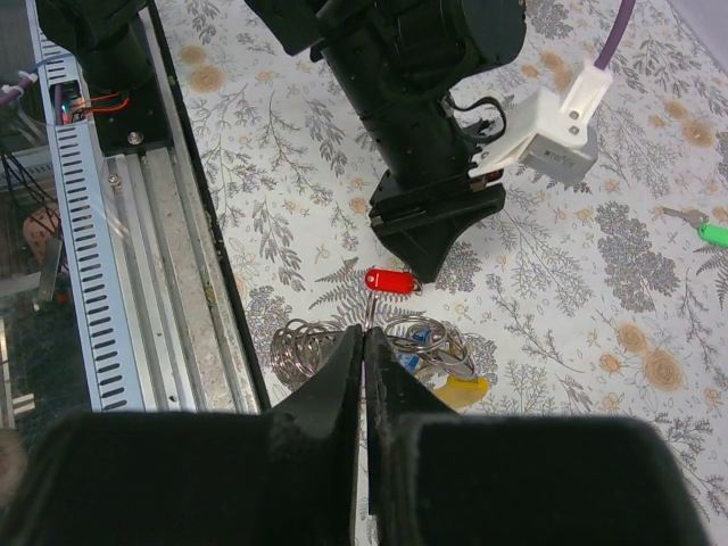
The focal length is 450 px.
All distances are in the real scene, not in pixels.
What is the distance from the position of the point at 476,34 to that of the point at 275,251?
0.923ft

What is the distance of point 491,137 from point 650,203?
0.33 meters

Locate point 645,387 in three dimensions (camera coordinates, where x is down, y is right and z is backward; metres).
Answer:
(0.106, 0.270, -0.429)

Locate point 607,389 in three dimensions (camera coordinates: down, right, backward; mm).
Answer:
(107, 230, -424)

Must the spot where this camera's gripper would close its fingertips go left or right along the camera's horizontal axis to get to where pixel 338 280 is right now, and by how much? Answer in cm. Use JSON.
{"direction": "left", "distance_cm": 2.8}

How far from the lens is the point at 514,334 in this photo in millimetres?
434

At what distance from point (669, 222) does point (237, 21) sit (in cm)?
56.7

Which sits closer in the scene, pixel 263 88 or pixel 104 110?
pixel 104 110

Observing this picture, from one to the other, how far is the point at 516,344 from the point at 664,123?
0.37m

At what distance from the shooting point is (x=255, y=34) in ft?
1.76

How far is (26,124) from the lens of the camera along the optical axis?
0.47m

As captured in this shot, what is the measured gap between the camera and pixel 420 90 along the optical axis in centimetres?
26.3

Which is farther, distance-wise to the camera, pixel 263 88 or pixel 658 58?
pixel 658 58

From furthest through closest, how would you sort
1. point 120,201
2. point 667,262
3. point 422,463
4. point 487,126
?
point 667,262 > point 120,201 > point 487,126 > point 422,463

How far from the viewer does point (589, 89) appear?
0.867 ft

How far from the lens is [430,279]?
39.1cm

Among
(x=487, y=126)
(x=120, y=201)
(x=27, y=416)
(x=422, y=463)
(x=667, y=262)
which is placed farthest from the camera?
(x=667, y=262)

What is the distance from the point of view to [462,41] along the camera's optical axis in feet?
0.72

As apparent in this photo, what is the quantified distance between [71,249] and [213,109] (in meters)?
0.21

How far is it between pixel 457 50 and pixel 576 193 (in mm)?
338

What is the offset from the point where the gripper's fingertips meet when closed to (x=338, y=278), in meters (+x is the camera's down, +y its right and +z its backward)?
(-0.018, -0.028, -0.286)

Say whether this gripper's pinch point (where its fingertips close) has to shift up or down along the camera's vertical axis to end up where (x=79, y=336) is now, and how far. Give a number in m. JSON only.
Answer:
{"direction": "down", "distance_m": 0.033}

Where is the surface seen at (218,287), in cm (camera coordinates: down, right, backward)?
(0.9, -14.1, -42.0)

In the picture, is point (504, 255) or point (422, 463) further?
point (504, 255)

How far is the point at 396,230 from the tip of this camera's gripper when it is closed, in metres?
0.20

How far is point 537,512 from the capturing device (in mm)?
30

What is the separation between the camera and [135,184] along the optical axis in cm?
44.8
